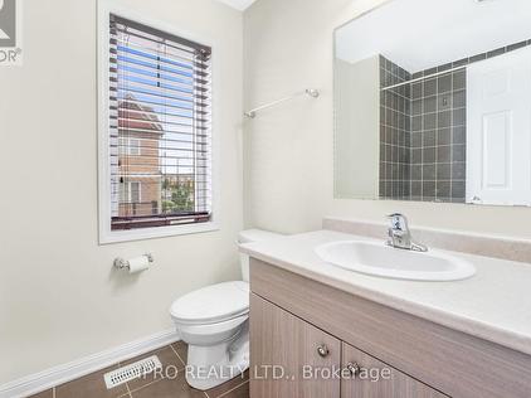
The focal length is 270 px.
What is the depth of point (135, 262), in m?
1.542
